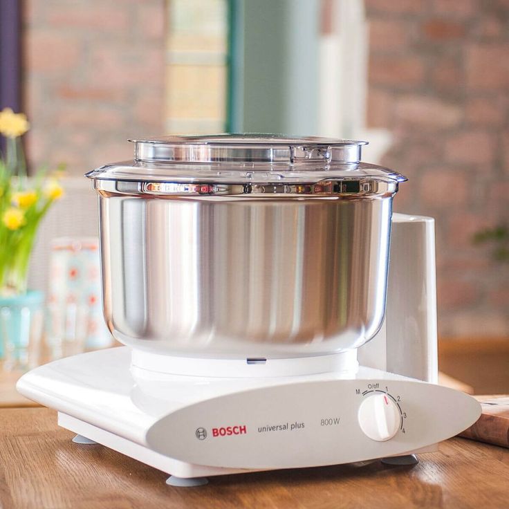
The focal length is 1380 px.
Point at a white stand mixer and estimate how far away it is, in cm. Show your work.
Location: (273, 393)
Endpoints: (62, 424), (436, 366)
Apparent size = sqrt((436 - 62)^2 + (424 - 366)^2) = 378 px
Real size ≈ 31.4 cm
Depth = focal length * real size / apparent size = 1380 * 31.4 / 378 = 114.6 cm
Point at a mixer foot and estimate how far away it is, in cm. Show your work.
Location: (186, 481)
Endpoints: (166, 481), (208, 481)
Apparent size = 208 - 166 = 42 px
Real size ≈ 3.4 cm
Depth = focal length * real size / apparent size = 1380 * 3.4 / 42 = 111.7 cm
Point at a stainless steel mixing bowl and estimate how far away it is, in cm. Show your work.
Location: (245, 245)
Endpoints: (101, 248), (389, 245)
Apparent size = sqrt((389 - 101)^2 + (248 - 245)^2) = 288 px
Real size ≈ 23.4 cm
Depth = focal length * real size / apparent size = 1380 * 23.4 / 288 = 112.1 cm
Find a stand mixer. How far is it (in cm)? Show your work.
Location: (259, 311)
Endpoints: (104, 304), (436, 325)
Apparent size = sqrt((436 - 104)^2 + (325 - 304)^2) = 333 px
Real size ≈ 27.3 cm
Depth = focal length * real size / apparent size = 1380 * 27.3 / 333 = 113.1 cm
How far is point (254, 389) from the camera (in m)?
1.103
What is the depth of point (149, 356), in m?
1.162
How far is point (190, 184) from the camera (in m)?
1.105
